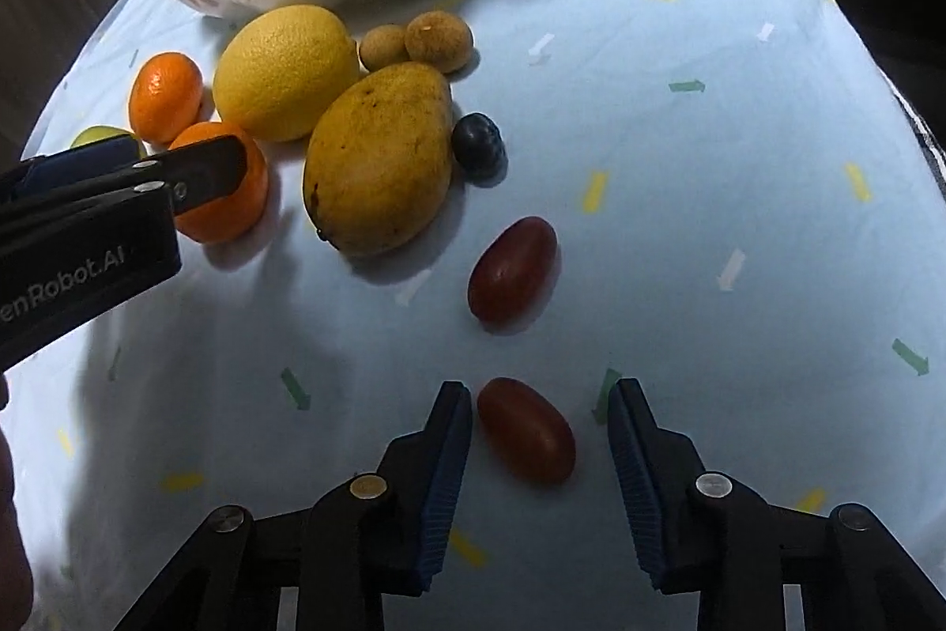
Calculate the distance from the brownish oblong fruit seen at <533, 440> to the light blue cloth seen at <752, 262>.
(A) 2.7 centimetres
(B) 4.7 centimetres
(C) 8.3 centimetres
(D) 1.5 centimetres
C

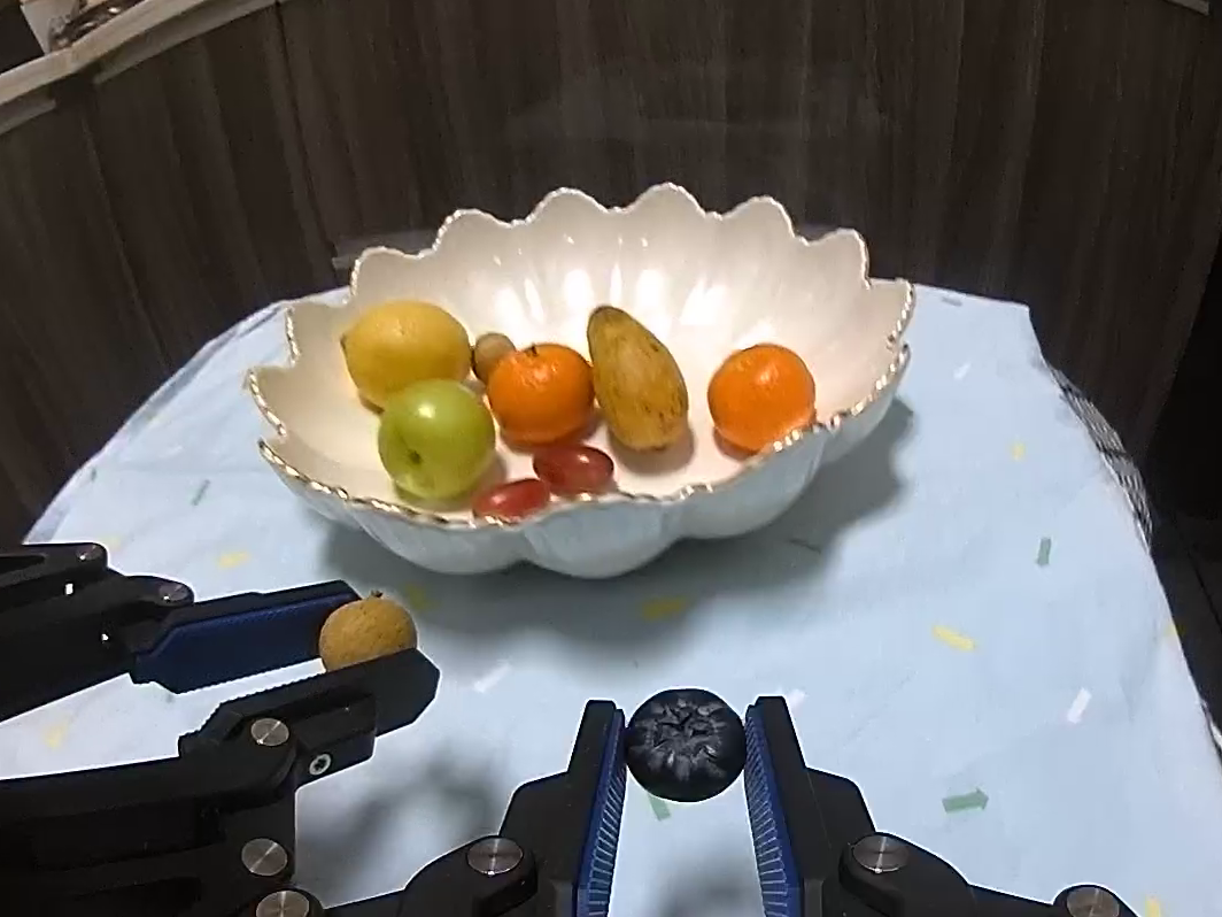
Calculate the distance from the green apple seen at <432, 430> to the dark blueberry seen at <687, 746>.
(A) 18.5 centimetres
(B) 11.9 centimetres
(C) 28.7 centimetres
A

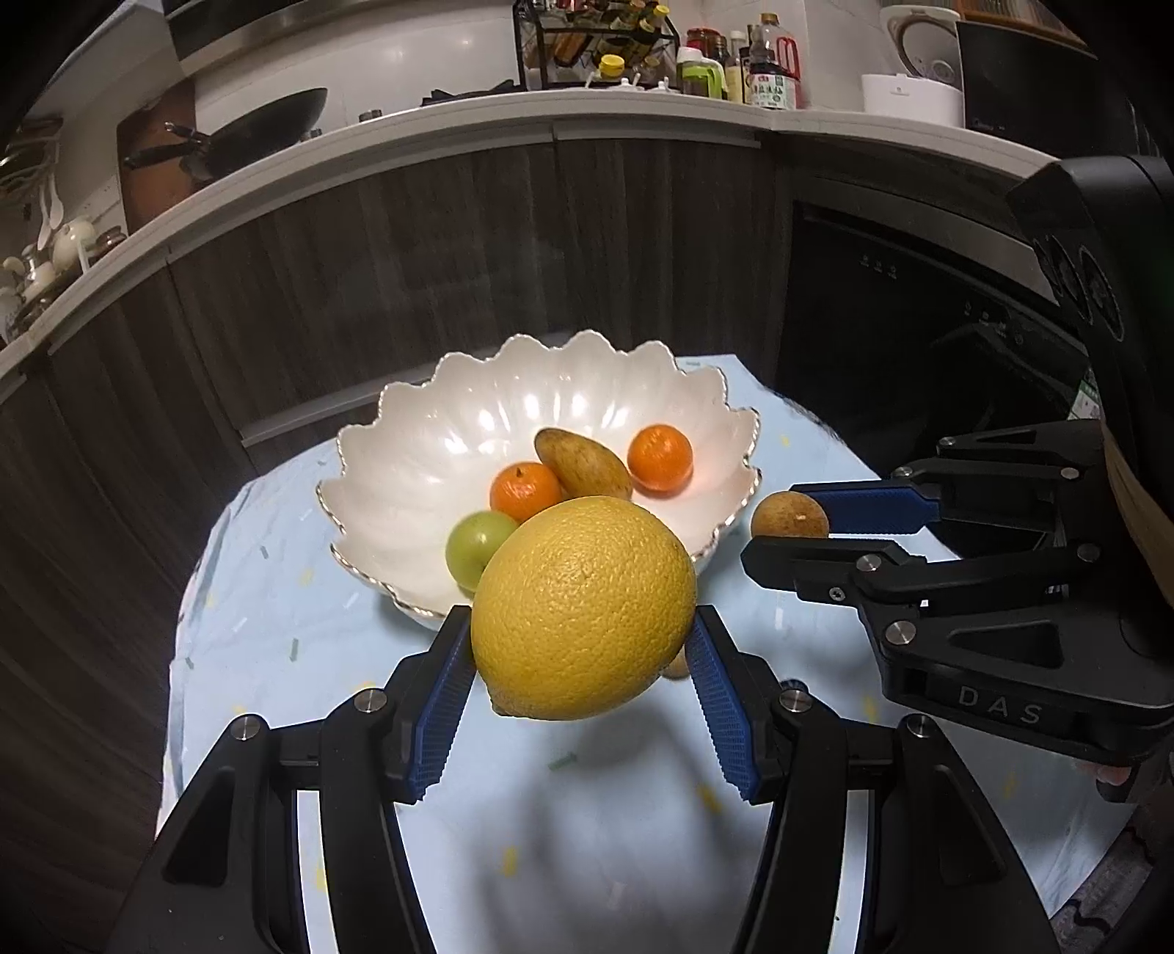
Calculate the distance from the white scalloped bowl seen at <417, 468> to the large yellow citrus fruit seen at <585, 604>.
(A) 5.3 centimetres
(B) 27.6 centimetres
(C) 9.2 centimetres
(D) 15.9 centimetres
B

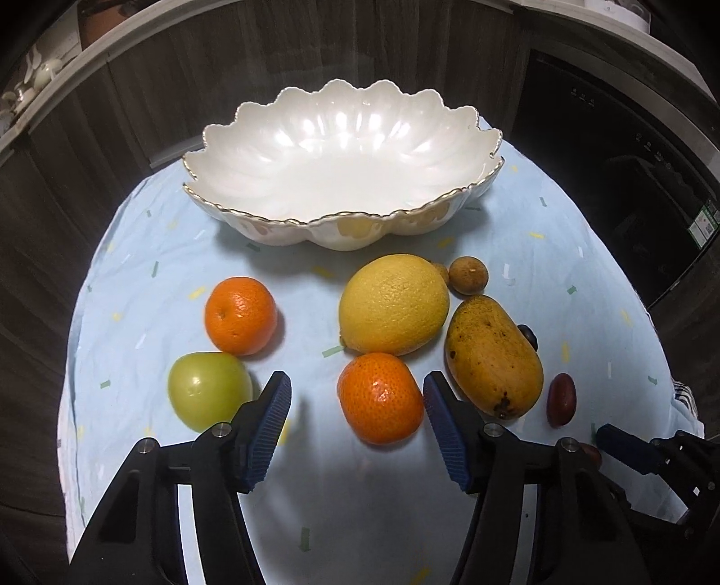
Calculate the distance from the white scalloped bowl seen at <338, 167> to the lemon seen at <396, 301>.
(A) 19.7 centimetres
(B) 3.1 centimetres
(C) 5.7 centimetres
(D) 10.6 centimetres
A

